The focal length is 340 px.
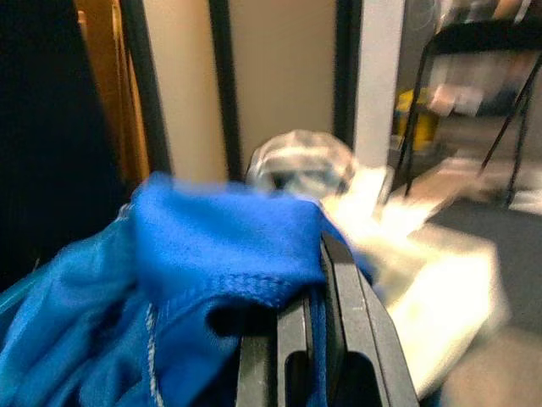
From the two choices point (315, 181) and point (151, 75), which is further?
point (151, 75)

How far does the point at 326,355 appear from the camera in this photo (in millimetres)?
74

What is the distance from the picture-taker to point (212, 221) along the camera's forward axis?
93 millimetres

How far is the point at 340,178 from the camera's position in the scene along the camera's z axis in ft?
0.718

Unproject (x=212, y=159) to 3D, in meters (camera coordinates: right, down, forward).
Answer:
(-0.153, -0.105, 0.891)

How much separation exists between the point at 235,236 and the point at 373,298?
36 millimetres

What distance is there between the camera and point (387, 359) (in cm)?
6.6

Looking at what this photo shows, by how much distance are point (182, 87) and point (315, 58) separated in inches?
13.66

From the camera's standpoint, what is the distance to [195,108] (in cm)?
83.3

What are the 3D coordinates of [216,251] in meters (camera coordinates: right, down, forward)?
(-0.013, 0.012, 0.083)

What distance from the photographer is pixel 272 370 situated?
0.065 metres

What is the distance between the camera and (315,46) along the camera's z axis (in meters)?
0.873

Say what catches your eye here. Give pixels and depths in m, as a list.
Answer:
- blue cloth (215, 247): 0.084 m

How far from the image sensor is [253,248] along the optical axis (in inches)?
3.29

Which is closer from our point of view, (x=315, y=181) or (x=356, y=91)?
(x=315, y=181)

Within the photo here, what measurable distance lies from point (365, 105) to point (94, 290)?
0.978 m

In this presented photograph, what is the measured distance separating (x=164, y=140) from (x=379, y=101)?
652 mm

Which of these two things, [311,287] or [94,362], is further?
[94,362]
